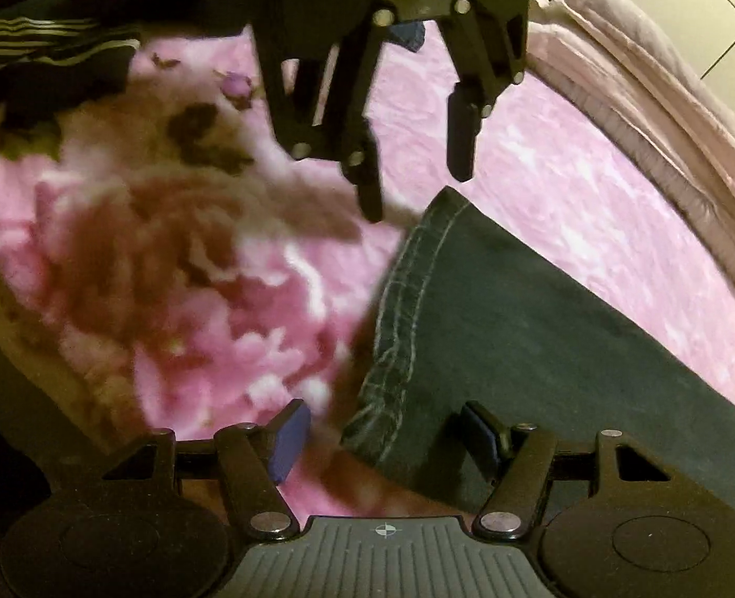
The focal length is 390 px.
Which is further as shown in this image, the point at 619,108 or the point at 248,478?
the point at 619,108

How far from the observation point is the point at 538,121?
1.187 ft

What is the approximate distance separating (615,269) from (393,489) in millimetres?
234

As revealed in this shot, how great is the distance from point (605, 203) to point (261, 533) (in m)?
0.38

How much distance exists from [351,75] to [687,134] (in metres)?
0.71

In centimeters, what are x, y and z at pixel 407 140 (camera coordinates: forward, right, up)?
(21.3, 2.3, 9.0)

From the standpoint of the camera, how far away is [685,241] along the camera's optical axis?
43.6 centimetres

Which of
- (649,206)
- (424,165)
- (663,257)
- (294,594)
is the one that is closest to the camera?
(294,594)

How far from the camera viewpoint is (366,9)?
89 millimetres

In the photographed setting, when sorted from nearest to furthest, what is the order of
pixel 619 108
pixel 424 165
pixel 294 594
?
pixel 294 594, pixel 424 165, pixel 619 108

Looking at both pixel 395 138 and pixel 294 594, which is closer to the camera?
pixel 294 594

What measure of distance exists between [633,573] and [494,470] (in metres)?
0.05

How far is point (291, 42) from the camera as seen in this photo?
0.09 meters

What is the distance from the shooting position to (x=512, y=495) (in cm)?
6.4

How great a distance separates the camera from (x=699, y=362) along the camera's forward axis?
261mm

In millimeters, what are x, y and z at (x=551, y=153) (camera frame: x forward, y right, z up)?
(323, 169, 137)

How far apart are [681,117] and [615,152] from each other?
0.20 meters

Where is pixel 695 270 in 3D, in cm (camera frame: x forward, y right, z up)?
(39.3, 43.5, 4.3)

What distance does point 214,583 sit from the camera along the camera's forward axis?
0.136 ft

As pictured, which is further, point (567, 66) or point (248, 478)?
point (567, 66)

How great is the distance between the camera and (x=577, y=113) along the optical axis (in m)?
0.48

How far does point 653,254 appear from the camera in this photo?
0.32 m

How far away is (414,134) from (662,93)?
0.59 meters
